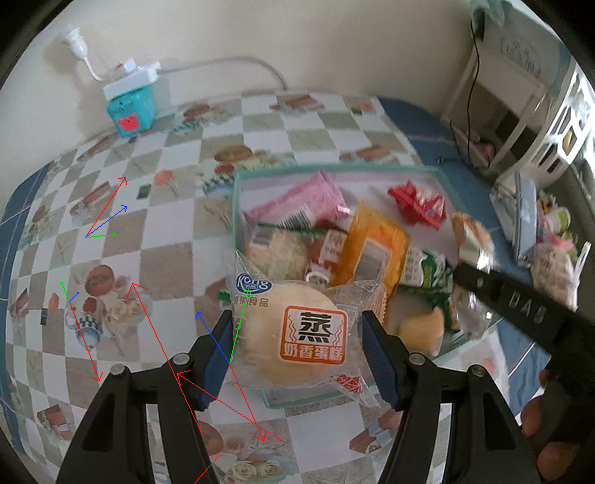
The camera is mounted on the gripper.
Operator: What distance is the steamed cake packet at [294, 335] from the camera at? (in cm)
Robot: Approx. 9.9 cm
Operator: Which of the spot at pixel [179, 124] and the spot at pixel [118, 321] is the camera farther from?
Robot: The spot at pixel [179, 124]
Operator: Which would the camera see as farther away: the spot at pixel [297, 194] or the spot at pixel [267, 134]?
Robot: The spot at pixel [267, 134]
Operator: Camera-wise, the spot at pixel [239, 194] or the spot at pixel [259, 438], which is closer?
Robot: The spot at pixel [259, 438]
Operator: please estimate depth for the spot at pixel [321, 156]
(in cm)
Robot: Approx. 30.0 cm
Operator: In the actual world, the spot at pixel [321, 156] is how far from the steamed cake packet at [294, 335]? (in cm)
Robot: Approx. 26.9 cm
